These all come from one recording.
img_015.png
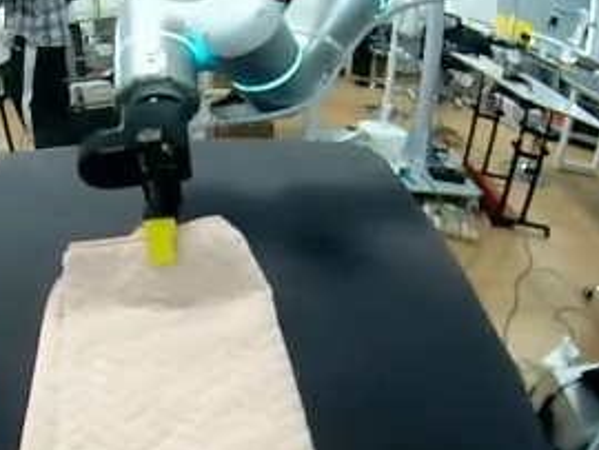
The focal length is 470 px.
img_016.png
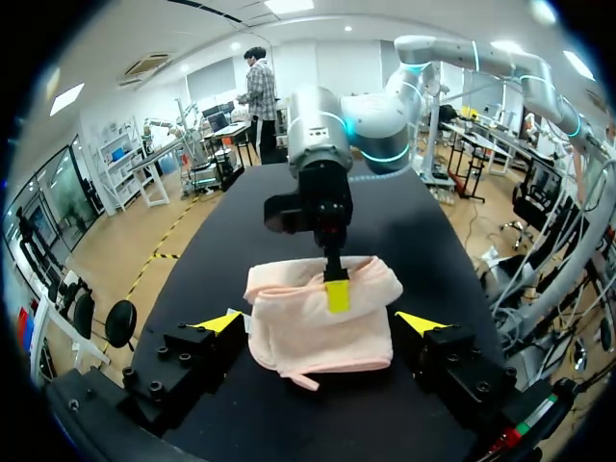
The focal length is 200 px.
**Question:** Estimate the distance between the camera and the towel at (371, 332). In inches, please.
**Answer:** 9.3 inches

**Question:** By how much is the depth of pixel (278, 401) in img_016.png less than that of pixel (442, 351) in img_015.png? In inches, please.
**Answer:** 8.6 inches

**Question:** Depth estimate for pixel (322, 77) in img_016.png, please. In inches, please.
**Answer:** 134.2 inches

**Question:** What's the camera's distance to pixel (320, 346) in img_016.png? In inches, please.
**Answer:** 9.1 inches

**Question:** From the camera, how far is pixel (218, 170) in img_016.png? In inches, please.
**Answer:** 84.8 inches

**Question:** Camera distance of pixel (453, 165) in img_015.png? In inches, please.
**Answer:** 97.7 inches

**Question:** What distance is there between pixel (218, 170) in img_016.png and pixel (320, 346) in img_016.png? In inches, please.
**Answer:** 96.4 inches

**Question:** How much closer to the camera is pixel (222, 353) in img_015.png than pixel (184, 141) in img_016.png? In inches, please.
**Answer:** 67.7 inches

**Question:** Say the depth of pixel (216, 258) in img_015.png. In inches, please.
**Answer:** 17.0 inches

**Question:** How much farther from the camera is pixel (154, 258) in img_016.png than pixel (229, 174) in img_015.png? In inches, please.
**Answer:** 30.7 inches

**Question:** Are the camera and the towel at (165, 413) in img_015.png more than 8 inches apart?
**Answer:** yes

